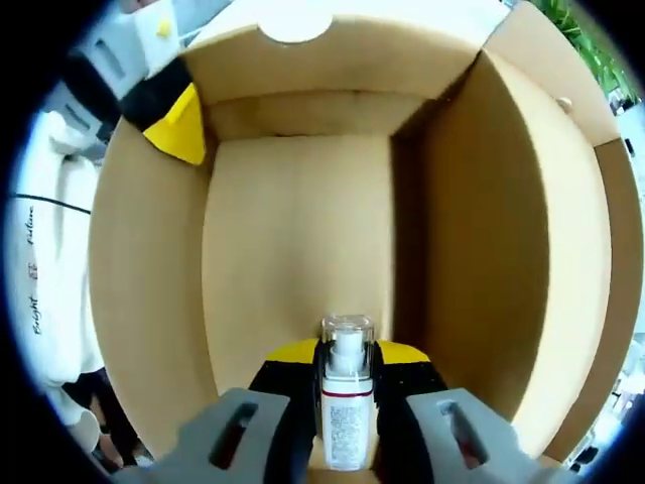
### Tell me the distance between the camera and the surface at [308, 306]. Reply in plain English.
From where the picture was taken, the surface at [308, 306] is about 12.7 cm away.

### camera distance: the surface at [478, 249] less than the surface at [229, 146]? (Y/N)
Y.

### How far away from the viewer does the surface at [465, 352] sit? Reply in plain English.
From where the picture was taken, the surface at [465, 352] is about 8.5 cm away.

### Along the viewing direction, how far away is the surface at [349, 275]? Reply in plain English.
The depth of the surface at [349, 275] is 12.8 cm.

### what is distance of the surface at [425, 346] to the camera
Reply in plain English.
From where the picture was taken, the surface at [425, 346] is about 12.3 cm away.

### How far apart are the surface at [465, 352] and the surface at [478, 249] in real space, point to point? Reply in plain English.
The 3D distance between the surface at [465, 352] and the surface at [478, 249] comes to 5.3 cm.

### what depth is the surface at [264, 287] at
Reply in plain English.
The distance between the lens and the surface at [264, 287] is 12.6 cm.

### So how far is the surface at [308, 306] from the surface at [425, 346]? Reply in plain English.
The surface at [308, 306] and the surface at [425, 346] are 8.3 cm apart.

